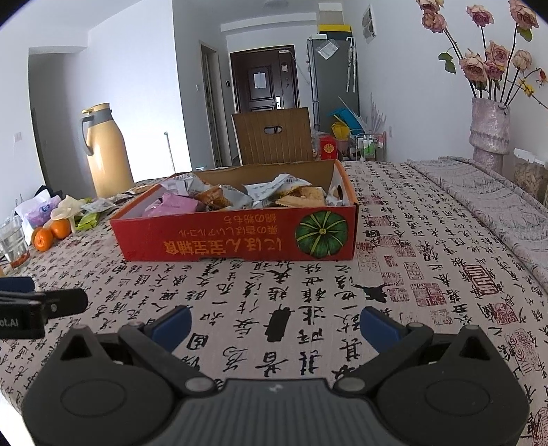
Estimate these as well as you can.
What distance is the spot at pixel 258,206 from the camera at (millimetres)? 342 mm
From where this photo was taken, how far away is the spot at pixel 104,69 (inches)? 91.9 in
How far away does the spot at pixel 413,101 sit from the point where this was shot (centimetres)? 126.3 cm
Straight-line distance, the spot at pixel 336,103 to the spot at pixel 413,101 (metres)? 1.702 m
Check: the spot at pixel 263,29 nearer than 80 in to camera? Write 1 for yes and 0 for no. 0
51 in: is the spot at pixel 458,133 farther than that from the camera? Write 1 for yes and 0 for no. 0
